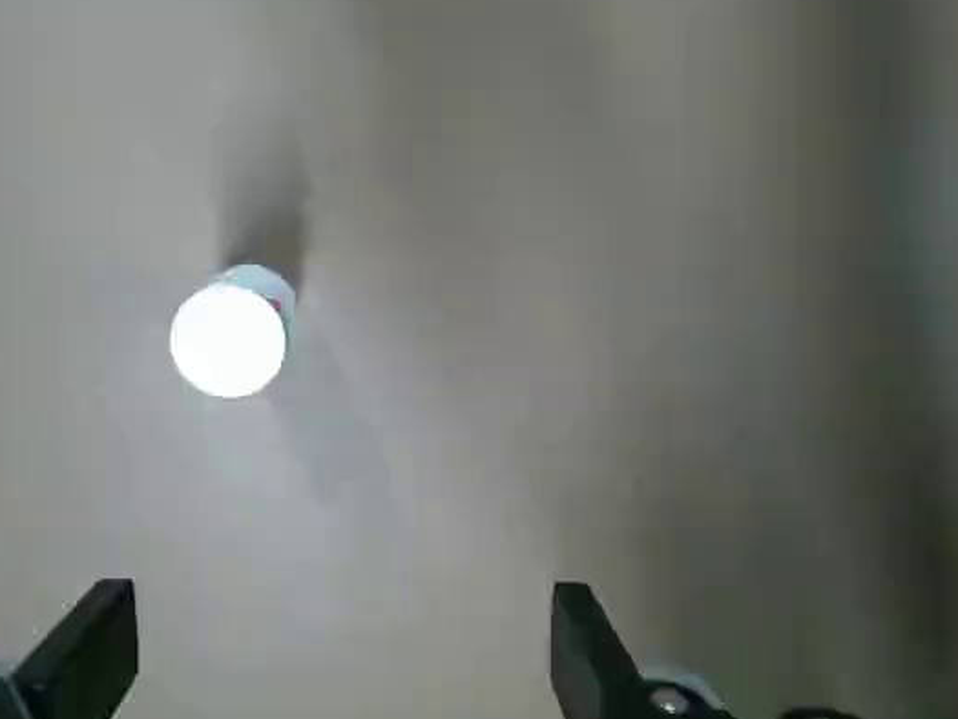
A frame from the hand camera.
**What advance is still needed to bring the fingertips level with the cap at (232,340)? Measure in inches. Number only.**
8.6

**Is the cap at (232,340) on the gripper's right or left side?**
left

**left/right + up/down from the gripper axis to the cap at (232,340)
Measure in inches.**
left 3.0, then up 1.4

